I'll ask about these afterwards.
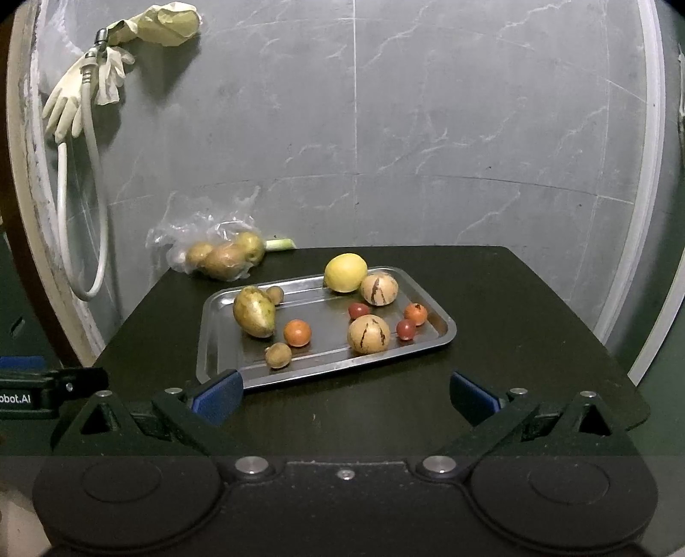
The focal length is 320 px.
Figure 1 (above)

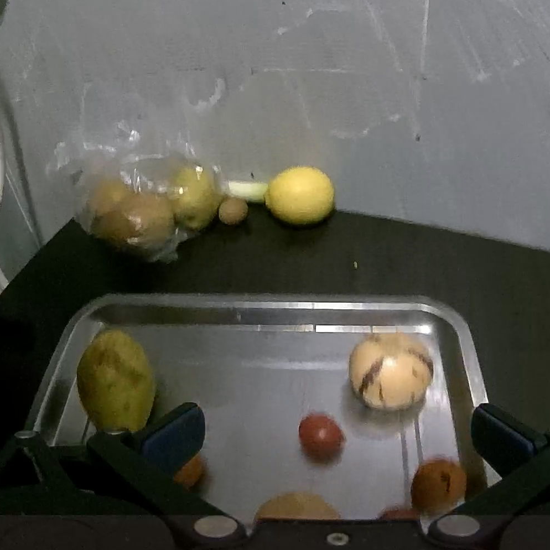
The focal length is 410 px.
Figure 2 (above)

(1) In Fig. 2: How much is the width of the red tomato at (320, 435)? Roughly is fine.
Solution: Maybe 26mm.
